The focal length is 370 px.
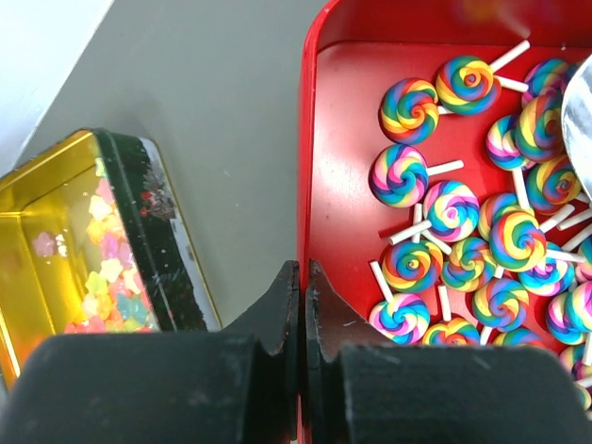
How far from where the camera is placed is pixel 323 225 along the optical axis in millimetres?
170

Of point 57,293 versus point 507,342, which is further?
point 57,293

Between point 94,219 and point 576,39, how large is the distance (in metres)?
0.325

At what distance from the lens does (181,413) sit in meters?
0.030

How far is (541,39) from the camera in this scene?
14.9 cm

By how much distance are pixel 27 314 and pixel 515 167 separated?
1.236 ft

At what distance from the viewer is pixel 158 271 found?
0.787 feet

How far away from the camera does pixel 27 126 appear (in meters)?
0.328

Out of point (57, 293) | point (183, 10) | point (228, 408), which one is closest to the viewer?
point (228, 408)

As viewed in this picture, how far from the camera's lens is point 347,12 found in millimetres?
127

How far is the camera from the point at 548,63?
0.500ft

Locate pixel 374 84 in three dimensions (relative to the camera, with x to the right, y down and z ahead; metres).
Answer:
(0.034, -0.060, 0.159)

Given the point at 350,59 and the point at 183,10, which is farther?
the point at 183,10

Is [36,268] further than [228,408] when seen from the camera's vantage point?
Yes

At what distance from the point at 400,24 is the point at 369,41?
0.72 inches

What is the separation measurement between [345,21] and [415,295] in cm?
12.1

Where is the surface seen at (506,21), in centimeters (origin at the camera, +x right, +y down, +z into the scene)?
(8.0, -7.6, 13.7)

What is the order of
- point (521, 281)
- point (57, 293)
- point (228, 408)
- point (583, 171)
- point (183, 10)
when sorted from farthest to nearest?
point (57, 293) → point (183, 10) → point (521, 281) → point (583, 171) → point (228, 408)

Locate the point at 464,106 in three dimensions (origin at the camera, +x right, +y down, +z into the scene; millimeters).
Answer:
(72, -49, 155)

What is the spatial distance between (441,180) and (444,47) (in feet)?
0.186

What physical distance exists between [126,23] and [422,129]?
256 millimetres

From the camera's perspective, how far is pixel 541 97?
148 mm

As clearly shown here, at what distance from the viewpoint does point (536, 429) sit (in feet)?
0.093
